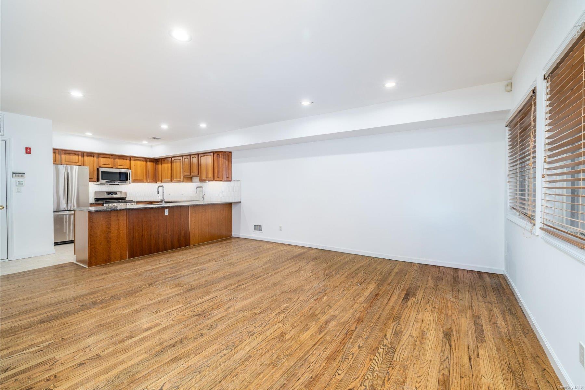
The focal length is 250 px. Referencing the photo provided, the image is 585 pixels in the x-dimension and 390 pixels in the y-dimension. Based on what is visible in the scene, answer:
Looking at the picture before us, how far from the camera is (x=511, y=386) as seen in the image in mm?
1563

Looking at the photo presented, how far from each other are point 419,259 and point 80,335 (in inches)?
171

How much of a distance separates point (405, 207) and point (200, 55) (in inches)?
144

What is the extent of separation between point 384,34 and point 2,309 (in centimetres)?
458

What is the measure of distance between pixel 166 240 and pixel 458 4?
543 cm

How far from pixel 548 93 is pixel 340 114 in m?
2.75

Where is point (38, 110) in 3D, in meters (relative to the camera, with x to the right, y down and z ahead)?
(-4.20, -1.39, 4.21)

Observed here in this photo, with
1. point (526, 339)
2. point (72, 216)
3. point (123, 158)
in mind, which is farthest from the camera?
point (123, 158)

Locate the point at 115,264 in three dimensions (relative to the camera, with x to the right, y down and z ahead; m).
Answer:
(-2.94, 1.14, 4.21)

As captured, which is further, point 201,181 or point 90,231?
point 201,181

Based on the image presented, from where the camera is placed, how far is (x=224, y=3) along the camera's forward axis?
6.05 feet

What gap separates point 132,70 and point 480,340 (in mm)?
4262

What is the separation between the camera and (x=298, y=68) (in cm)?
283

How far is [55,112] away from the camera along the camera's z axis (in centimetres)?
430

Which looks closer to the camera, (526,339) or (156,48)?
(526,339)

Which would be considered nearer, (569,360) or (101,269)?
(569,360)

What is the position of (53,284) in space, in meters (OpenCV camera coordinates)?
(-3.08, 1.16, 3.28)

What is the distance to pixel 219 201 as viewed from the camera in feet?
20.6

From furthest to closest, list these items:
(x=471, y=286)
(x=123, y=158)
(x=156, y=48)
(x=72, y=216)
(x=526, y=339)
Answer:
1. (x=123, y=158)
2. (x=72, y=216)
3. (x=471, y=286)
4. (x=156, y=48)
5. (x=526, y=339)

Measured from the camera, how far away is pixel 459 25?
6.86 ft

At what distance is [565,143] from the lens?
5.15 feet

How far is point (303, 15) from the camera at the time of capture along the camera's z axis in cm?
198

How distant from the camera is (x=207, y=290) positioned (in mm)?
3039
